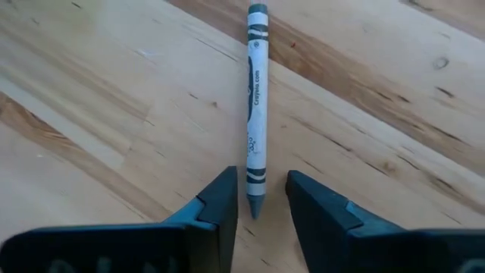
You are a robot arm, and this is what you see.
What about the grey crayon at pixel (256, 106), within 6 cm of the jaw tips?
yes

